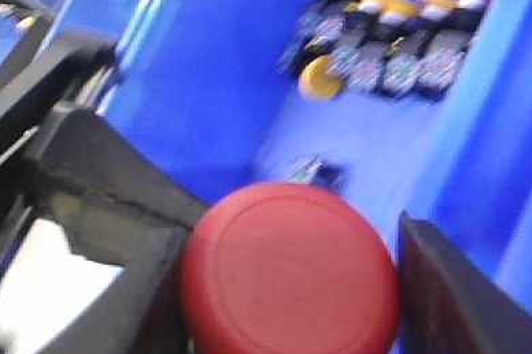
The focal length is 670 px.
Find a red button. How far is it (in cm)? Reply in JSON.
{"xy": [291, 292], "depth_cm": 9.9}
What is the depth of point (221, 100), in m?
0.647
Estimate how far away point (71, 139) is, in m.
0.172
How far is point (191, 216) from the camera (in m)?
0.166
